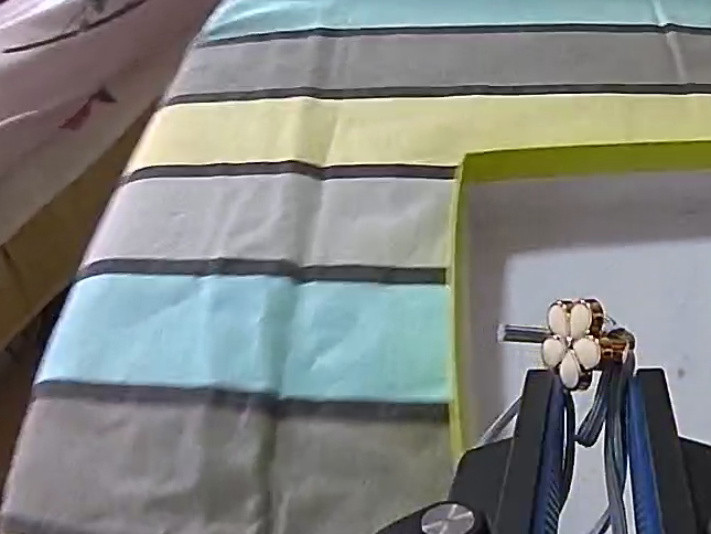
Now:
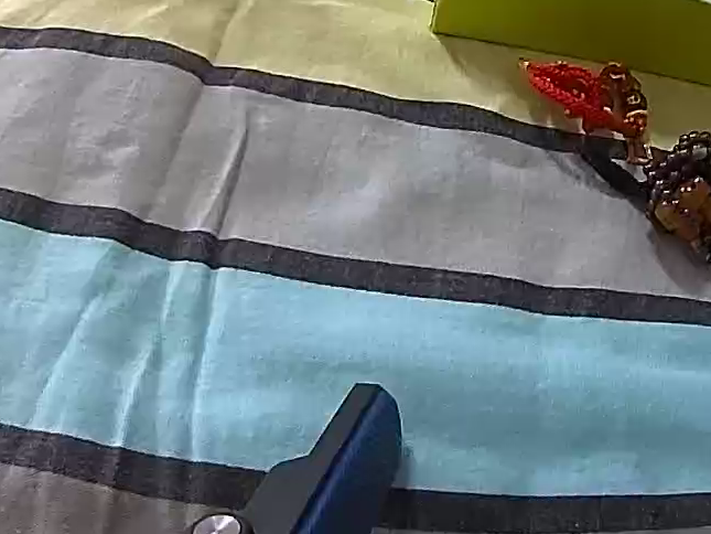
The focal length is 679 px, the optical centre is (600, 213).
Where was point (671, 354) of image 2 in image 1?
out of view
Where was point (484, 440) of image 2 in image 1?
out of view
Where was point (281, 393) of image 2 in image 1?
out of view
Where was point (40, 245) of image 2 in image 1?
out of view
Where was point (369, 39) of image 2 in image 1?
out of view
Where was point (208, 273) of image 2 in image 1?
out of view
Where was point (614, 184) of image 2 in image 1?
out of view
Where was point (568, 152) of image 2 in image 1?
out of view
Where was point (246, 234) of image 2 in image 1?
out of view
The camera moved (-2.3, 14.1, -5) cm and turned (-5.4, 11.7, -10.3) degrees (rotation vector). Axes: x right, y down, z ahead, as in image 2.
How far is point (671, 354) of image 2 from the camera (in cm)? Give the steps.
In image 1: out of view, so can't triangulate
Depth by eye: about 15.8 cm
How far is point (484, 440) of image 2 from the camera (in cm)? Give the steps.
In image 1: out of view, so can't triangulate
Depth by eye: about 12.8 cm
